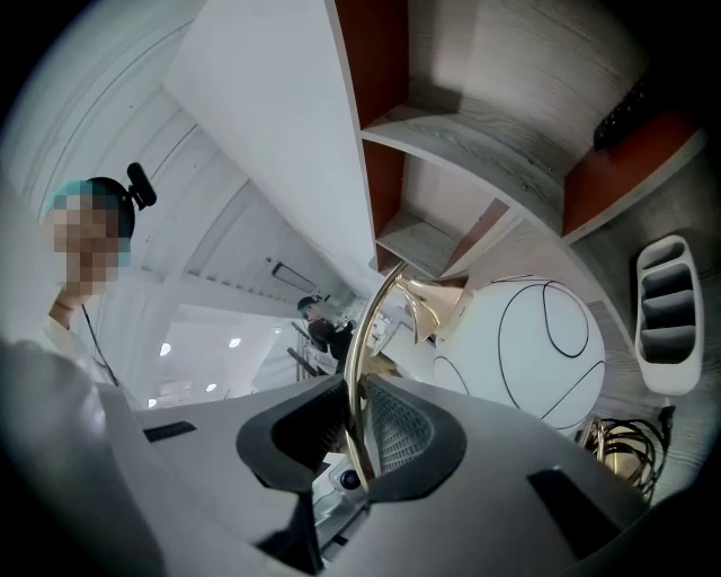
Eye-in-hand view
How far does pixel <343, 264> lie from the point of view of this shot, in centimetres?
223.7 centimetres
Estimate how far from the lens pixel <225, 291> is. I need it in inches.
73.1 inches
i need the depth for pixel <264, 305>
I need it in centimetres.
260.6 centimetres
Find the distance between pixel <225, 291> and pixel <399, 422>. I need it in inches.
98.1 inches
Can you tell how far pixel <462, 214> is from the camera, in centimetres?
35.0 centimetres
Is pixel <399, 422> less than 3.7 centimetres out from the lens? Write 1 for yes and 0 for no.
0
